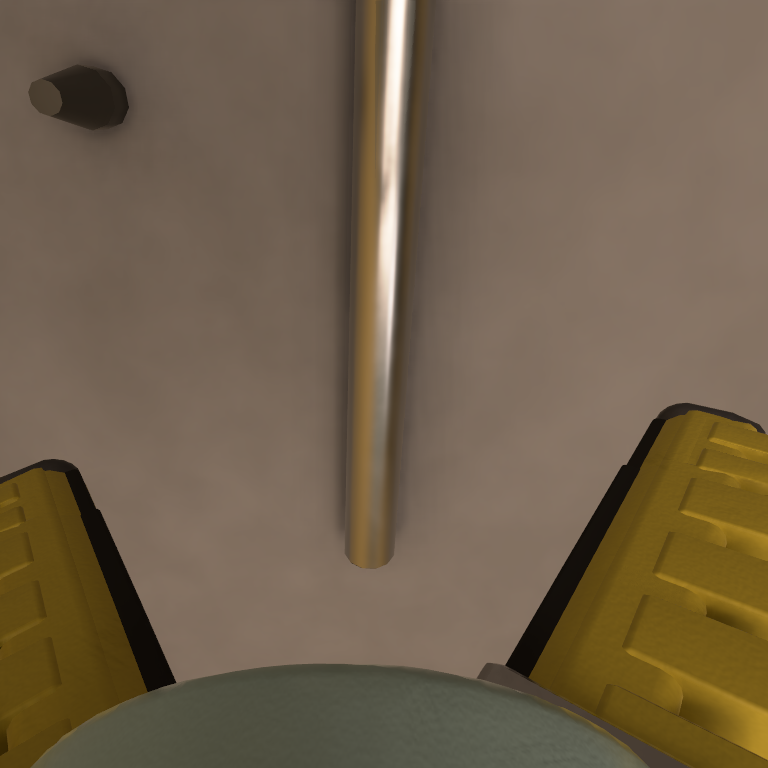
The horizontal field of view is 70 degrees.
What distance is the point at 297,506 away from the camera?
1.294ft

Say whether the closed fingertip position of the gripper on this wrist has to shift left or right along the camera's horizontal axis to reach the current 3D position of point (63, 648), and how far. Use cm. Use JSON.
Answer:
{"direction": "left", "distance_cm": 3.6}

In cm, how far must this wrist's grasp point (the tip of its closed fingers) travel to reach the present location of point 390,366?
19.3

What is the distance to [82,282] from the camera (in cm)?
32.0

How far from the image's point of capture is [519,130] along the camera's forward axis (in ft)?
0.923

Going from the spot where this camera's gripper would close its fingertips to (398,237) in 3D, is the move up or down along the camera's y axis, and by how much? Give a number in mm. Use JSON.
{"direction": "up", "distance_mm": 96}

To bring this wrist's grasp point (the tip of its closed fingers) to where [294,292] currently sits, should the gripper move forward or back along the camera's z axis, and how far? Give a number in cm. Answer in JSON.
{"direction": "forward", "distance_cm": 20.6}

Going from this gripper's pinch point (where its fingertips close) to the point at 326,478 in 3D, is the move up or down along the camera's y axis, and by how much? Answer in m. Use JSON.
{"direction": "down", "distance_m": 0.043}

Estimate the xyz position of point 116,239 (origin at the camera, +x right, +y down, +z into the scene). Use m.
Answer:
(-0.150, -0.081, 0.308)

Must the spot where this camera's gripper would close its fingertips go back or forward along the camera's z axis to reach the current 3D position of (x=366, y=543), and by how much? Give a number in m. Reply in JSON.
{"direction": "forward", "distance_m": 0.248}

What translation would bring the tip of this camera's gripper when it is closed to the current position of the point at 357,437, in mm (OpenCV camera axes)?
(-12, 9, 214)

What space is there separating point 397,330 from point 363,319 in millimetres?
19

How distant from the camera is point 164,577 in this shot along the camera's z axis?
428mm

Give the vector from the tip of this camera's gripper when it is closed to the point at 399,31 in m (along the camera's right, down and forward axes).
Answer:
(0.010, -0.173, 0.117)

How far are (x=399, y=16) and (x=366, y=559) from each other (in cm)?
30.7

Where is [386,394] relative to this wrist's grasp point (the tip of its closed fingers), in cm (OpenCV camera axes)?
(0.5, -1.7, 19.7)

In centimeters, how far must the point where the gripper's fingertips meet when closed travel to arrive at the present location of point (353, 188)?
19.8

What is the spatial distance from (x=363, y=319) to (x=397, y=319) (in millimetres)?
18

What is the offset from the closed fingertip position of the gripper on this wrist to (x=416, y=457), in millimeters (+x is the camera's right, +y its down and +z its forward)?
(26, 27, 258)

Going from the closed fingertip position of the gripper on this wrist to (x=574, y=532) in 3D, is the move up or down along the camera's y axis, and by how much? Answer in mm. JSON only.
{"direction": "down", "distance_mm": 86}
